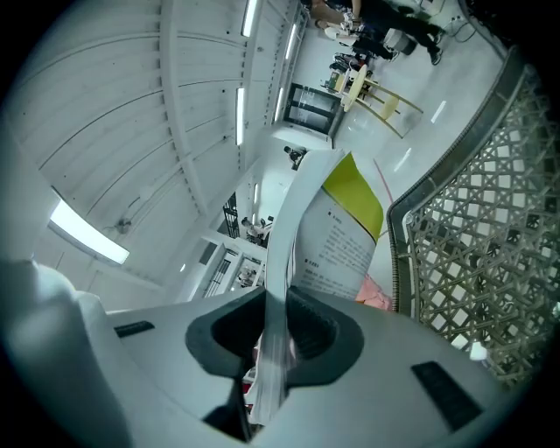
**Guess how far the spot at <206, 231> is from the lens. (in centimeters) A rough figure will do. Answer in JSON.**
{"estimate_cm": 297}

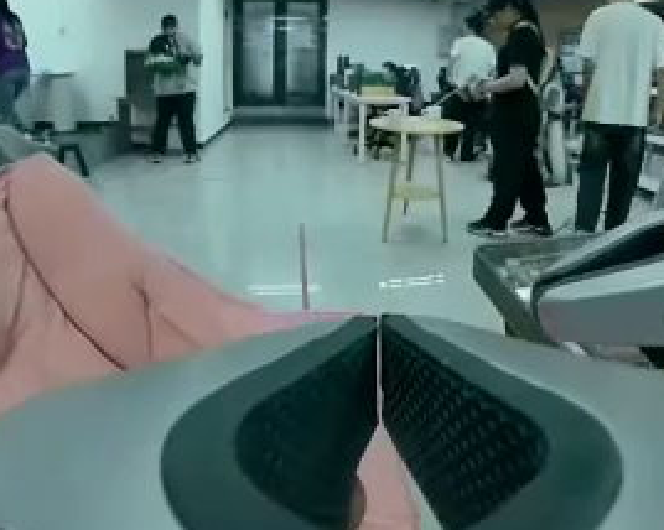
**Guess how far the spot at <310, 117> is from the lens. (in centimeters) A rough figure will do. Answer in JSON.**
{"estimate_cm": 564}

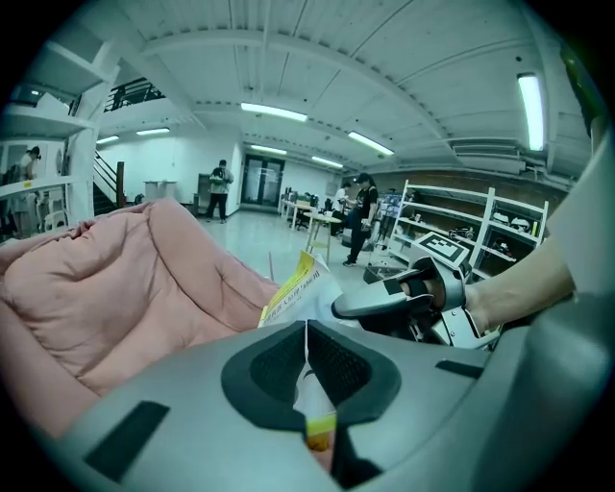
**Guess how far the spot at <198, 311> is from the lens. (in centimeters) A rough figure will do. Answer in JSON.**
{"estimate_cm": 36}

